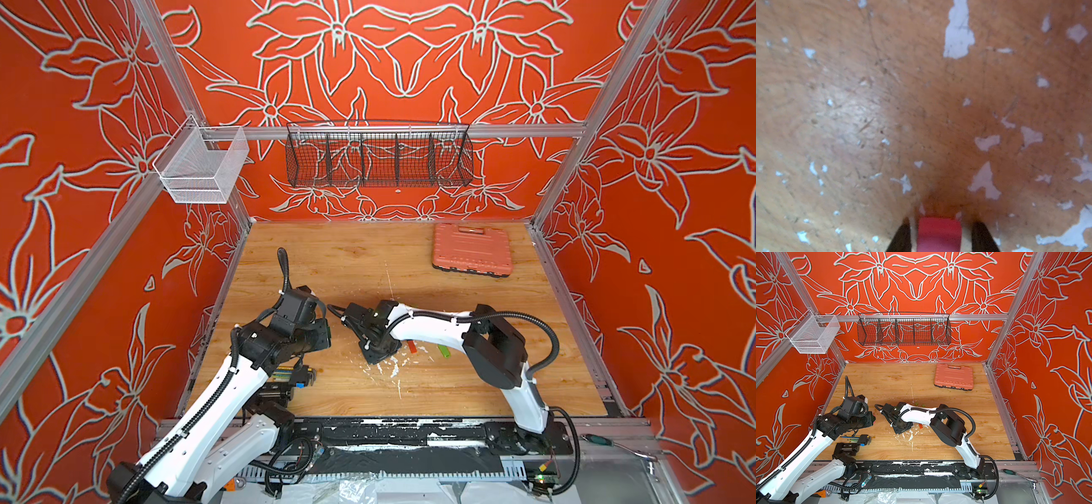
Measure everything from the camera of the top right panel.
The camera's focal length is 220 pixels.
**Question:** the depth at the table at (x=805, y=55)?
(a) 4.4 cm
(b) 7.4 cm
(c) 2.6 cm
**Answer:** (b)

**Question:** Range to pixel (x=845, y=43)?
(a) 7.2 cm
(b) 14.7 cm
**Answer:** (a)

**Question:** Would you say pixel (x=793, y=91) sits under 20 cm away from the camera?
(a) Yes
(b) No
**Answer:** (a)

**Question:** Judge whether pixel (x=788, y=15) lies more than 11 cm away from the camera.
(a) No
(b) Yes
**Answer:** (a)

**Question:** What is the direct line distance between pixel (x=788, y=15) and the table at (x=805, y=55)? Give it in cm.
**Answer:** 1.2 cm

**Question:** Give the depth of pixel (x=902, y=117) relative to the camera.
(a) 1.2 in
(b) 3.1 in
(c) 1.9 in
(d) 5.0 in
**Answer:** (b)

